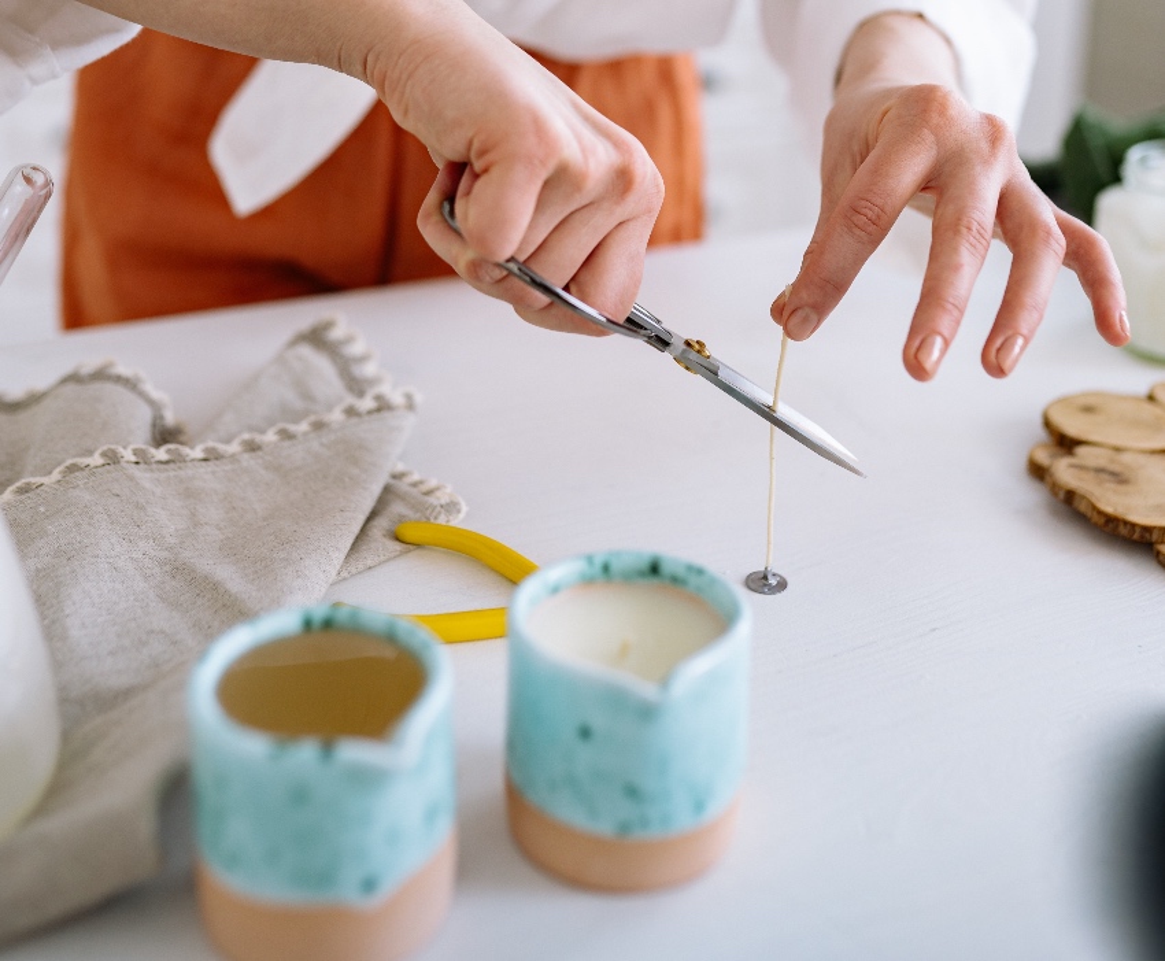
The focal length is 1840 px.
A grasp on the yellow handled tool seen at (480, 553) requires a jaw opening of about 48 mm.
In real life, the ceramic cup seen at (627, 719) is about 93 mm long.
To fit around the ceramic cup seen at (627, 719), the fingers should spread 65 mm.
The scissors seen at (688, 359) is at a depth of 640 mm.
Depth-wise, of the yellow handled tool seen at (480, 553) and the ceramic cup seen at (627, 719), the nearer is the ceramic cup.
